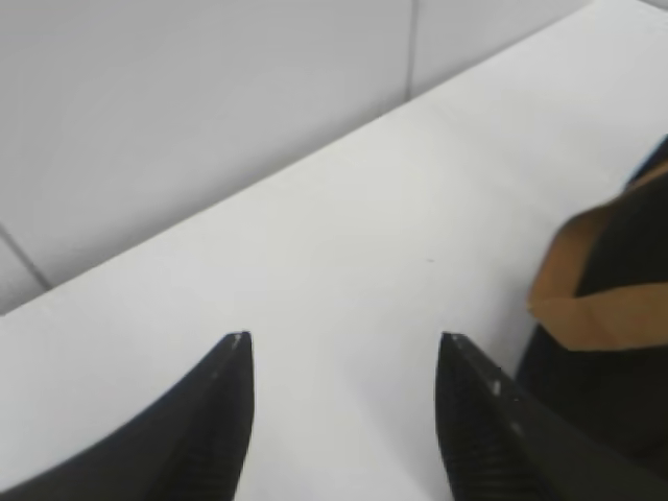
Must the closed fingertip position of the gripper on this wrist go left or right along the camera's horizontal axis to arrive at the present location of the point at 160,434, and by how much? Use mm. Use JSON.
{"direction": "left", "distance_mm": 28}

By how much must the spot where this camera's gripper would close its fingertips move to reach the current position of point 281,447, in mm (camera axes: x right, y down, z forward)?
(-32, 80, 153)

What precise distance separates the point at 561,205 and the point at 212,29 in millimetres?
308

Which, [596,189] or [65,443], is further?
[596,189]

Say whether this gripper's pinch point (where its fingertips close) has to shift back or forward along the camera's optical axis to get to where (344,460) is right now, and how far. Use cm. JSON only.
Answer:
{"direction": "forward", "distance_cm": 15.4}

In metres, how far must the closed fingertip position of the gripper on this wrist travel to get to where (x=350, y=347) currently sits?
0.211

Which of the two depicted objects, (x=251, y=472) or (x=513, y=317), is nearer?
(x=251, y=472)

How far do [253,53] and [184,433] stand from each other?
359mm

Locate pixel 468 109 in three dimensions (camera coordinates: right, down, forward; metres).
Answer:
(0.132, -0.128, 0.519)

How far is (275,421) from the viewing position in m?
0.283

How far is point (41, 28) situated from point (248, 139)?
0.564 ft

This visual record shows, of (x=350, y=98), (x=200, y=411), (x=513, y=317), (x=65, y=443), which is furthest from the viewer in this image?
(x=350, y=98)

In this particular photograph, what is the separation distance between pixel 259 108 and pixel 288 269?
146 millimetres

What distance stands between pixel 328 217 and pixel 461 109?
0.213 metres

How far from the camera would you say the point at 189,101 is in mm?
378

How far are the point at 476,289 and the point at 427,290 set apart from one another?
0.120ft

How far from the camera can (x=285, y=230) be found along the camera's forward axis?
1.248 feet

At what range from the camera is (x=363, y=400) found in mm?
302

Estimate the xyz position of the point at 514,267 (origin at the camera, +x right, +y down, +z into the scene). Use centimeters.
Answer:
(13.3, 2.4, 38.8)

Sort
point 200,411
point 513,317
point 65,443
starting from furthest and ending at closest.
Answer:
point 513,317, point 65,443, point 200,411

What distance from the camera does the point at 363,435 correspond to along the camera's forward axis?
0.937 feet

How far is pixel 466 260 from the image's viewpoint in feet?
1.294

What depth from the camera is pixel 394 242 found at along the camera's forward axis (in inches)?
15.68

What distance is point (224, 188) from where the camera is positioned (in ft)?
1.430

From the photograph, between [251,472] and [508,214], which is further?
[508,214]

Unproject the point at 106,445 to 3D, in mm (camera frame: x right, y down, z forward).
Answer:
(-33, 30, 73)

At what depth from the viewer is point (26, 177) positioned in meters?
0.334
